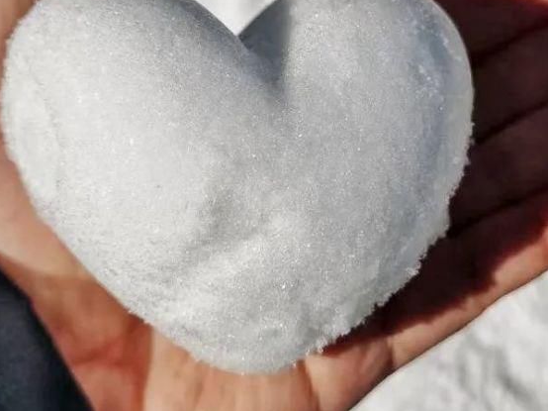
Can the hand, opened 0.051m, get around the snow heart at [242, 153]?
No.

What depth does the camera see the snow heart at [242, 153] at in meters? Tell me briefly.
From the lens, the snow heart at [242, 153] is about 0.331m away.

